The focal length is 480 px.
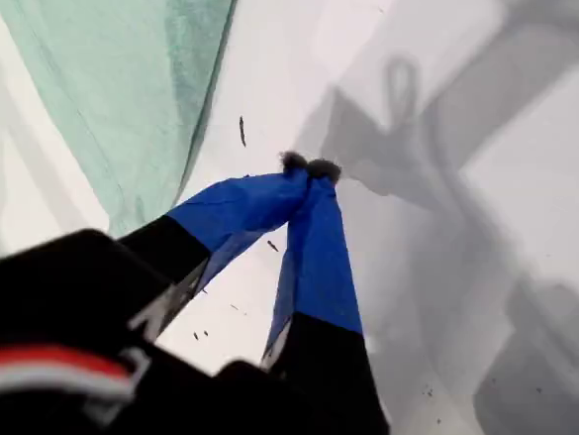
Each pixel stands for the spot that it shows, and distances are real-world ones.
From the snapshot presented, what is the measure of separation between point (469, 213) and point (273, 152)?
0.224 ft

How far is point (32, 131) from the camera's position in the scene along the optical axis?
0.294 metres

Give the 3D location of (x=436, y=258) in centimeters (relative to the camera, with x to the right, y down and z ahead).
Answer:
(4.3, 1.2, 14.2)

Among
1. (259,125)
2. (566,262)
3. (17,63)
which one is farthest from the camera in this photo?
(17,63)

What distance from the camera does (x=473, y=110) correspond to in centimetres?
12.1

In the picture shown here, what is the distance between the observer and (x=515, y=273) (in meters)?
0.129

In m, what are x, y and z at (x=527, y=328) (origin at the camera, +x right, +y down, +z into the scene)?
(0.065, 0.030, 0.132)

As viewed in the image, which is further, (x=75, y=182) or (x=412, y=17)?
(x=75, y=182)

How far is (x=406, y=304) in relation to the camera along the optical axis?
0.155 m

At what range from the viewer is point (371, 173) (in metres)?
0.146

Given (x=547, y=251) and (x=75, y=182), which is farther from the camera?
(x=75, y=182)

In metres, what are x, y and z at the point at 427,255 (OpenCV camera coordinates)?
(0.041, 0.011, 0.144)

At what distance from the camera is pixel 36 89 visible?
0.886ft

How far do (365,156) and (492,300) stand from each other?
55 mm

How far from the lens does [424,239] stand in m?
0.143

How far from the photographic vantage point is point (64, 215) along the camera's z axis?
30.4cm

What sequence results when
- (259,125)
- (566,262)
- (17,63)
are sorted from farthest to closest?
1. (17,63)
2. (259,125)
3. (566,262)

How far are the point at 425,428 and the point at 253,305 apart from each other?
0.255 feet

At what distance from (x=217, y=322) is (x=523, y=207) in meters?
0.142

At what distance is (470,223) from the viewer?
0.433ft

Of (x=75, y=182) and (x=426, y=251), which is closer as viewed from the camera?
(x=426, y=251)

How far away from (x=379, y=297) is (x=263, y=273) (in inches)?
1.89
